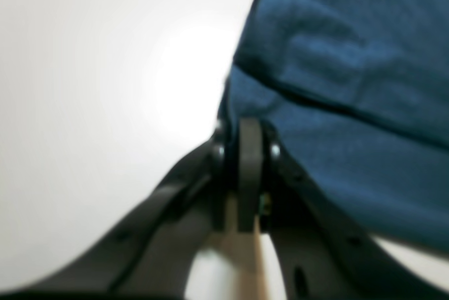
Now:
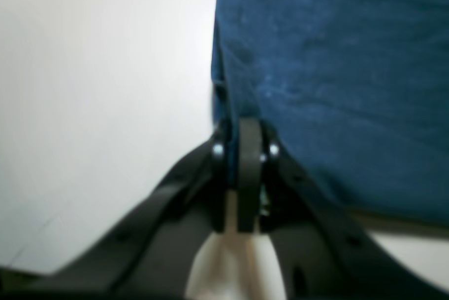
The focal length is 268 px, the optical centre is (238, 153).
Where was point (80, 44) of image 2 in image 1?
[4, 175]
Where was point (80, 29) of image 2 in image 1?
[9, 150]
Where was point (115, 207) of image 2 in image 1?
out of view
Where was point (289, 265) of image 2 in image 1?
on the gripper
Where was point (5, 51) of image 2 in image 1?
out of view
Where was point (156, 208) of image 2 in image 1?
on the gripper
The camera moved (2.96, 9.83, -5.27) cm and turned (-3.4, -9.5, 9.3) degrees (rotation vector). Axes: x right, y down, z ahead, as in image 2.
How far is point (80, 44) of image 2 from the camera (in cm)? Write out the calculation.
Match in image 1: (4, 175)
Lens distortion: small
Corrected for the turn = (4, 175) rotated by (3.4, 9.5, -9.3) degrees = (78, 187)
Parallax in y = 187 - 44 = 143 px
Pixels from centre = 187 - 153 = 34 px
Depth = (focal length * move down - pixels from centre * move ahead) / parallax = (268 * 9.83 - 34 * (-5.27)) / 143 = (2634.44 - (-179.18)) / 143 = 2813.62 / 143 = 19.7 cm
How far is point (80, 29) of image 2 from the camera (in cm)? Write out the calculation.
Match in image 1: (9, 150)
Lens distortion: small
Corrected for the turn = (9, 150) rotated by (3.4, 9.5, -9.3) degrees = (78, 165)
Parallax in y = 165 - 29 = 136 px
Pixels from centre = 165 - 153 = 12 px
Depth = (focal length * move down - pixels from centre * move ahead) / parallax = (268 * 9.83 - 12 * (-5.27)) / 136 = (2634.44 - (-63.24)) / 136 = 2697.68 / 136 = 19.8 cm
